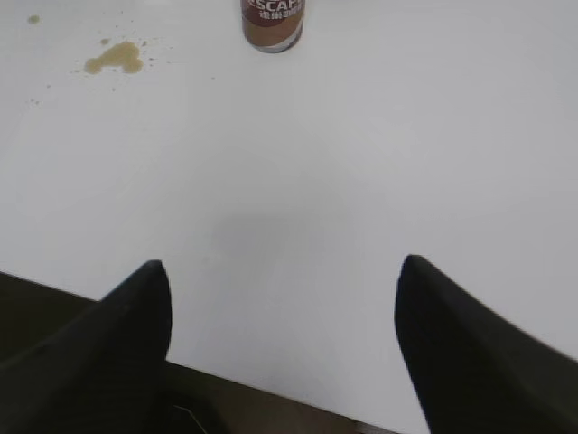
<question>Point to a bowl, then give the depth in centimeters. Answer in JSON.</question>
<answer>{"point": null, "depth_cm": null}</answer>
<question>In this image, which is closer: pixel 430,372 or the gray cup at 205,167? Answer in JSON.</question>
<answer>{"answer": null}</answer>
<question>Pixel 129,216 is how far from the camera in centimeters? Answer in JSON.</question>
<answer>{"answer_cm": 34.8}</answer>
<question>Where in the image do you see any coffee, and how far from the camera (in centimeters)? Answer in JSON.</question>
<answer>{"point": [273, 23], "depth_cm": 38.0}</answer>
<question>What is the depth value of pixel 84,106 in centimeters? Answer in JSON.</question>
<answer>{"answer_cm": 38.5}</answer>
